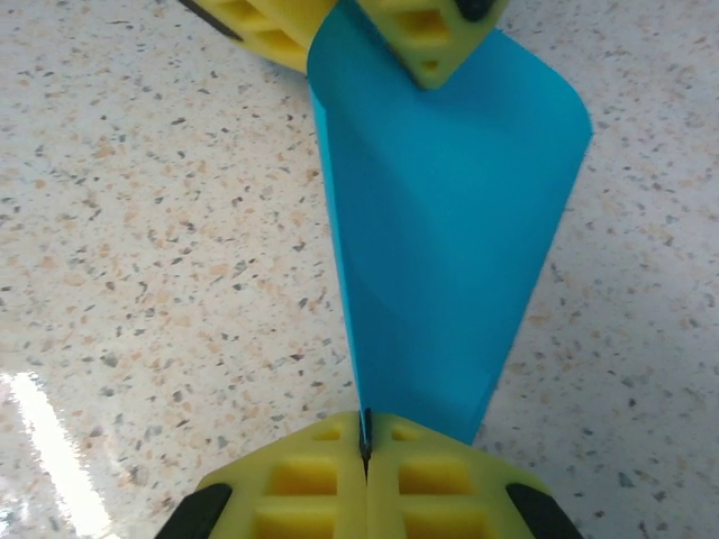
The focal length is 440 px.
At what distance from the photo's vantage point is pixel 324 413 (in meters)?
0.115

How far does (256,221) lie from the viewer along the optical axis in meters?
0.132

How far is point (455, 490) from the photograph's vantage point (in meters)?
0.070

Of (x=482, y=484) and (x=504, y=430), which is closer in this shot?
(x=482, y=484)

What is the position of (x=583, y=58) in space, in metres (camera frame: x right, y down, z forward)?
(0.087, -0.084, 0.170)

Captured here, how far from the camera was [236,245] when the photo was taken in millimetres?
129

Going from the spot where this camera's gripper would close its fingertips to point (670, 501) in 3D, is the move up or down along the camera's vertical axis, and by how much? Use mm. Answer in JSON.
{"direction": "down", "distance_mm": 26}

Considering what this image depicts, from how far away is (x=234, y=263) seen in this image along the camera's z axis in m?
0.127

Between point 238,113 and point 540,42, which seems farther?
point 540,42

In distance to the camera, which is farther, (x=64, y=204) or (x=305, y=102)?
(x=305, y=102)

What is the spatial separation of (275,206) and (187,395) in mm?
60

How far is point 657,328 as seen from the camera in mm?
133

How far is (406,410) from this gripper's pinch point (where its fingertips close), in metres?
0.023

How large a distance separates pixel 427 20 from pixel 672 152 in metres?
0.124

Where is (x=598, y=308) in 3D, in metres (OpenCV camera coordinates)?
(0.072, 0.010, 0.134)

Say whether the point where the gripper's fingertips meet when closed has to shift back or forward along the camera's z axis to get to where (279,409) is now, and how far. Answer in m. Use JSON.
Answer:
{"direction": "forward", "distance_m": 0.022}

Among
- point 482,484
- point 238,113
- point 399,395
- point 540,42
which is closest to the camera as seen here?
point 482,484

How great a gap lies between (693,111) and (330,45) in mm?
152

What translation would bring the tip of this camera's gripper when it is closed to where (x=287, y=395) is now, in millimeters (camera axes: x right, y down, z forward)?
(-21, -2, 23)

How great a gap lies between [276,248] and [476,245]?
0.059 m

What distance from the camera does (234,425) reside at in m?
0.112

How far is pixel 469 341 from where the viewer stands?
0.405 ft

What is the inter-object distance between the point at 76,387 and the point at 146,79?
0.331 feet

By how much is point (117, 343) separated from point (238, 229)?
0.045m

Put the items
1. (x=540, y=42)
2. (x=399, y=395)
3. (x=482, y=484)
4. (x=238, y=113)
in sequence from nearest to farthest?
1. (x=482, y=484)
2. (x=399, y=395)
3. (x=238, y=113)
4. (x=540, y=42)

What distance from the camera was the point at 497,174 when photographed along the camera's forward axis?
136 mm

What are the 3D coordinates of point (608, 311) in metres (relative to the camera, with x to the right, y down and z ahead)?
(0.076, 0.011, 0.133)
